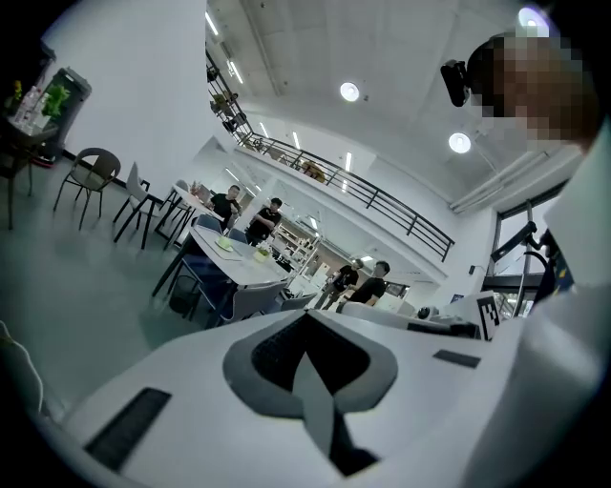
Query: How far is the vegetable seen at (224, 242) from where the picture was taken, in m? Answer in a sentence.
Result: The z-distance from the camera to the vegetable seen at (224, 242) is 0.98 meters.
Query: Which is closer to where the photo was taken from, the spot at pixel (395, 136) or the spot at pixel (171, 208)? Answer in a sentence.
Result: Of the spot at pixel (395, 136) and the spot at pixel (171, 208), the lower depth value goes to the spot at pixel (171, 208).
Query: Distance of the spot at pixel (276, 109) from the lens, in m? Answer in a sentence.
Result: From the viewpoint of this photo, the spot at pixel (276, 109) is 4.14 meters away.
Query: What distance is the spot at pixel (322, 138) from the camera at, in m? Answer in a sentence.
Result: The spot at pixel (322, 138) has a depth from the camera of 4.26 meters.
Query: Is the spot at pixel (387, 173) located more distant from the camera compared to the spot at pixel (423, 166)?
Result: Yes
Query: Can you tell how far the spot at pixel (368, 208) is from the camera, in m? Answer in a sentence.
Result: In camera coordinates, the spot at pixel (368, 208) has a depth of 3.50 meters.
Query: What's the length of the vector from the vegetable seen at (224, 242) to the spot at pixel (387, 173), in m? Answer in a sentence.
Result: The estimated distance from the spot at pixel (387, 173) to the vegetable seen at (224, 242) is 4.57 meters.
